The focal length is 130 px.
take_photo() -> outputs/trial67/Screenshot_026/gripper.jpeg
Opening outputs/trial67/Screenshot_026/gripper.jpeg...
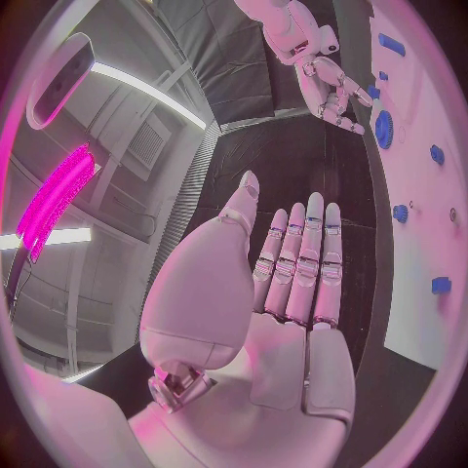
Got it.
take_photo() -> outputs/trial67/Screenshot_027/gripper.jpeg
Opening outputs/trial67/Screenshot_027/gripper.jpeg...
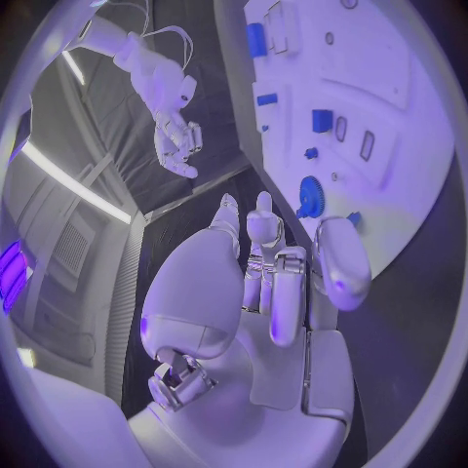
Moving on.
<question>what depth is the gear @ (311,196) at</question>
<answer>0.19 m</answer>
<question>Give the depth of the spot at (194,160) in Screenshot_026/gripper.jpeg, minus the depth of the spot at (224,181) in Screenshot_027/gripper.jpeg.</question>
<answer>0.37 m</answer>
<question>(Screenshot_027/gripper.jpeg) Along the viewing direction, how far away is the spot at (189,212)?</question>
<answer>1.22 m</answer>
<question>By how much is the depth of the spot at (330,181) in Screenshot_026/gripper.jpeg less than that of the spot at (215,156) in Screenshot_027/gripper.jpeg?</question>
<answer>0.61 m</answer>
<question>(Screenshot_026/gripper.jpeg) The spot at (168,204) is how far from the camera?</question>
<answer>1.69 m</answer>
